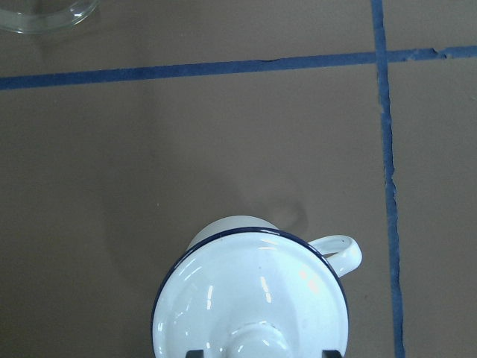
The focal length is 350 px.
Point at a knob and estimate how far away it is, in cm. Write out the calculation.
Location: (257, 339)
Opposite edges: (231, 340), (285, 340)
Size in pixels = 285 − 231 = 54 px
Actual size ≈ 2.5 cm
Depth = focal length × actual size / size in pixels = 350 × 2.5 / 54 = 16.2 cm
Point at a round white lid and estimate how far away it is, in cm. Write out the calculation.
Location: (253, 291)
Opposite edges: (160, 286), (341, 286)
Size in pixels = 341 − 160 = 181 px
Actual size ≈ 9.2 cm
Depth = focal length × actual size / size in pixels = 350 × 9.2 / 181 = 17.8 cm
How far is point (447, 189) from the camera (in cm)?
29.9
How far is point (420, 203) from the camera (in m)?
0.298
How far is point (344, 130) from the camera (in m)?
0.292
